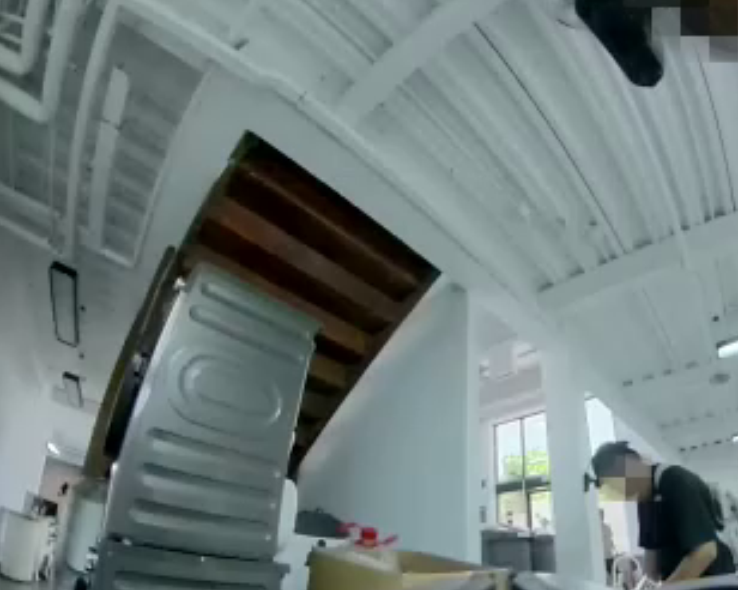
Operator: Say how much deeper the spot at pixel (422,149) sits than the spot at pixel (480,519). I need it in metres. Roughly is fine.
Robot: 0.4 m
